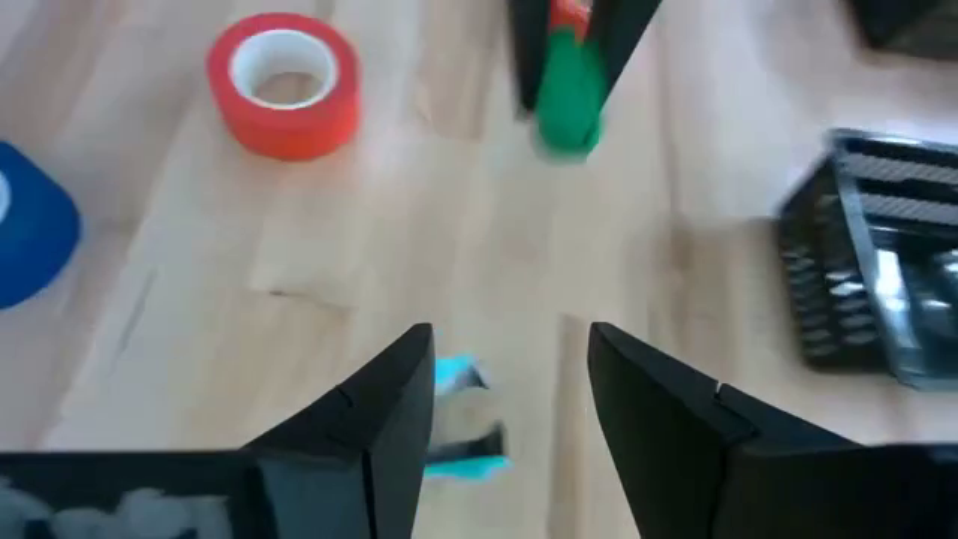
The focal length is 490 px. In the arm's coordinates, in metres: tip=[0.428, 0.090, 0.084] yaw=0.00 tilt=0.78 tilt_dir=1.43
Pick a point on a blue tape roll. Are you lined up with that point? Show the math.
Blue tape roll: pixel (38, 208)
Going straight down, the gripper lands at: (470, 406)
Offset right in the picture ~ -0.156 m
Offset up in the picture ~ 0.058 m
Picture right, in the arm's axes = (cos(yaw), sin(yaw)) = (cos(0.00), sin(0.00)) = (1.000, 0.000)
Picture up, in the arm's axes = (-sin(yaw), cos(yaw)) = (0.000, 1.000)
Move = offset right * picture right + offset up * picture up = -0.156 * (1.000, 0.000) + 0.058 * (0.000, 1.000) = (-0.156, 0.058) m
New position = tip + move = (0.428, 0.090) + (-0.156, 0.058) = (0.272, 0.148) m
Length of the move = sqrt((-0.156)**2 + 0.058**2) = 0.166 m
Lined up (within 0.02 m)? 0.166 >= 0.02, so no
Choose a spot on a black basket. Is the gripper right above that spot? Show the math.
Black basket: pixel (849, 274)
Going straight down, the gripper lands at: (470, 406)
Offset right in the picture ~ 0.153 m
Offset up in the picture ~ 0.051 m
Picture right, in the arm's axes = (cos(yaw), sin(yaw)) = (cos(0.00), sin(0.00)) = (1.000, 0.000)
Picture up, in the arm's axes = (-sin(yaw), cos(yaw)) = (0.000, 1.000)
Move = offset right * picture right + offset up * picture up = 0.153 * (1.000, 0.000) + 0.051 * (0.000, 1.000) = (0.153, 0.051) m
New position = tip + move = (0.428, 0.090) + (0.153, 0.051) = (0.581, 0.141) m
Length of the move = sqrt(0.153**2 + 0.051**2) = 0.161 m
Lined up (within 0.02 m)? 0.161 >= 0.02, so no
